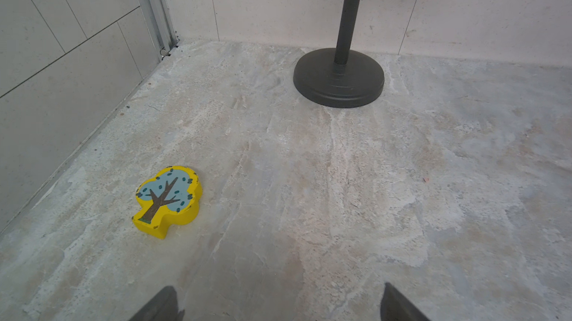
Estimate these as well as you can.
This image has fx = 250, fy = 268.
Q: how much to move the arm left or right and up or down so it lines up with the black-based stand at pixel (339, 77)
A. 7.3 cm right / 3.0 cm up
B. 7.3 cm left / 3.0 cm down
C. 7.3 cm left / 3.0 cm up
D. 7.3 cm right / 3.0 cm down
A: A
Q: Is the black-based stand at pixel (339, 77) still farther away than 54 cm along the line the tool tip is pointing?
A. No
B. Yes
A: A
